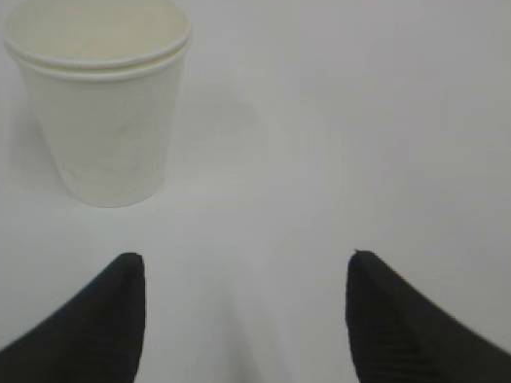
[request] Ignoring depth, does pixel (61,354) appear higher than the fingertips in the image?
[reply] no
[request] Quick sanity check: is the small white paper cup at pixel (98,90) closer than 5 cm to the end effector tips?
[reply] no
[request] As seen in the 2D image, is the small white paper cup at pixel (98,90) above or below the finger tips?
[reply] above
